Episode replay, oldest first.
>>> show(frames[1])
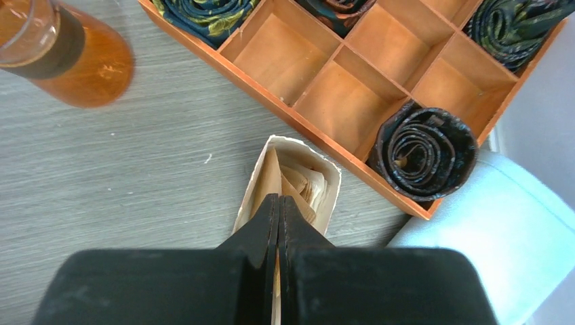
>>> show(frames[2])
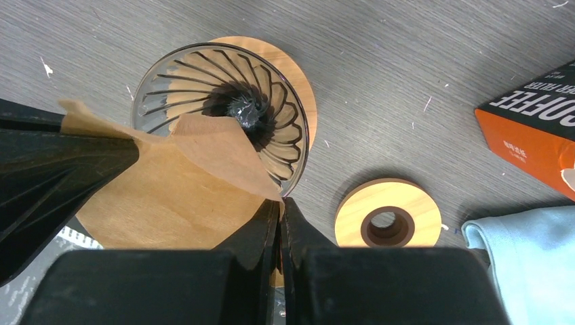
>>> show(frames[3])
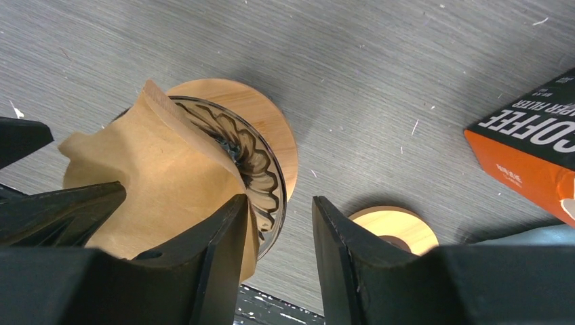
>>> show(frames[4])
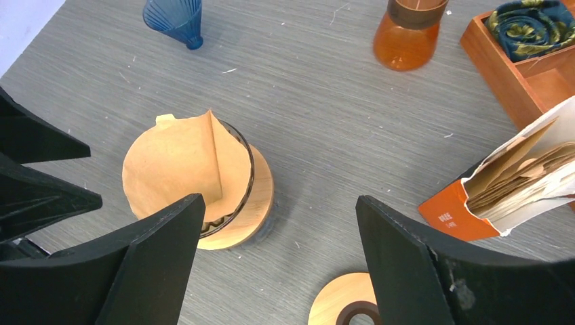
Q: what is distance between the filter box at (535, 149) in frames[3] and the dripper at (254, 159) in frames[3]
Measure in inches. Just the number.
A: 8.0
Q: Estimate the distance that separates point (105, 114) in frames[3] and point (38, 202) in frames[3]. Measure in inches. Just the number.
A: 9.5
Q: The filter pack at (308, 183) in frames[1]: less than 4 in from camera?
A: No.
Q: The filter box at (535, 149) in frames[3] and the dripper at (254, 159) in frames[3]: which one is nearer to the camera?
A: dripper
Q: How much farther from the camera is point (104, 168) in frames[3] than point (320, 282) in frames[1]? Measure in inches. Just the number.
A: 4.5
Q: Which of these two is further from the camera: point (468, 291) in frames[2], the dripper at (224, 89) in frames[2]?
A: dripper at (224, 89) in frames[2]
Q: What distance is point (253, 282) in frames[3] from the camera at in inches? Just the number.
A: 14.8
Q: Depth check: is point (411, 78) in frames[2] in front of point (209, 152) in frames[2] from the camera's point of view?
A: No.
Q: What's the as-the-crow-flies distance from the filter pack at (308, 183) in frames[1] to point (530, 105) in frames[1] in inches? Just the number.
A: 12.7
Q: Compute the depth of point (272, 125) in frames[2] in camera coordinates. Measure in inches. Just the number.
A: 8.6
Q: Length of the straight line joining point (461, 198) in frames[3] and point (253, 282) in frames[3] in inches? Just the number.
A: 10.5
